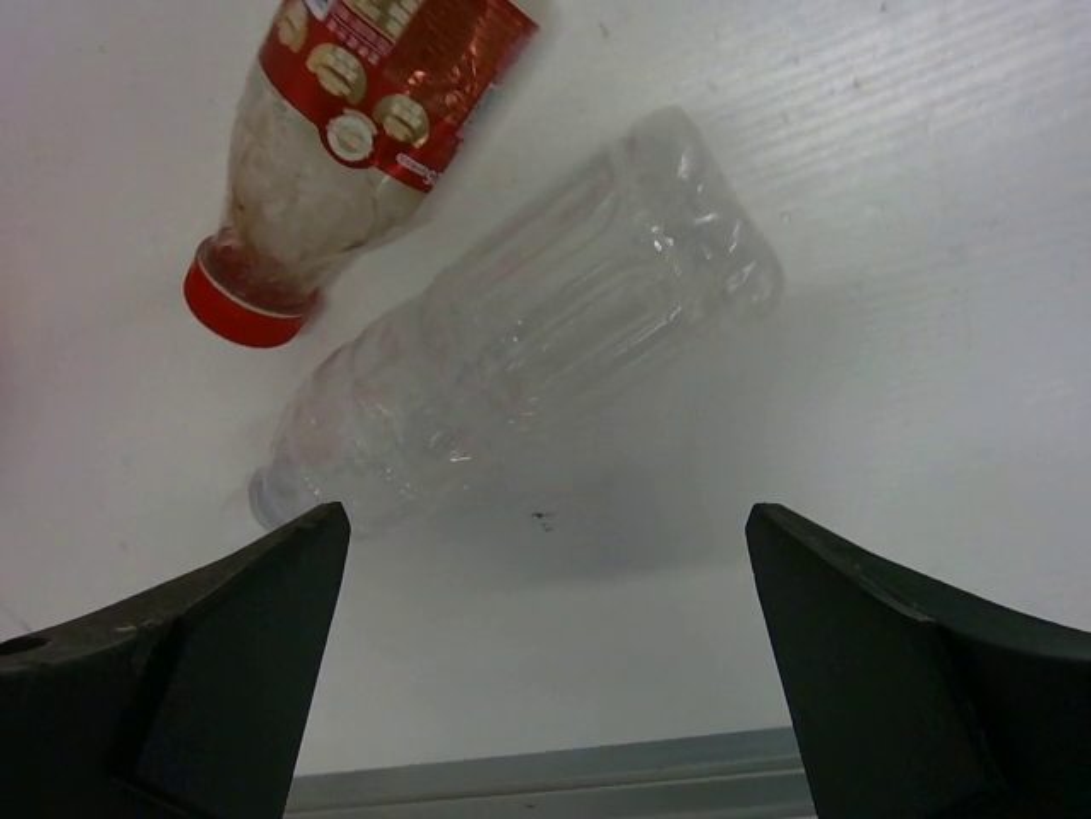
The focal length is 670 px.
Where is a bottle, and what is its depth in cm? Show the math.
Position in the image: (365, 89)
Edge pixels: (246, 84), (421, 199)
Apparent size = sqrt((421 - 246)**2 + (199 - 84)**2) = 209 px
Actual size ~ 5.6 cm
Distance = focal length * actual size / apparent size = 670 * 5.6 / 209 = 18.0 cm
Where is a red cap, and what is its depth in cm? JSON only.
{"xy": [241, 323], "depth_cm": 22.1}
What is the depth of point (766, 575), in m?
0.14
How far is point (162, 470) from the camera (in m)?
0.30
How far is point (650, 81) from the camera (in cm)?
20.4
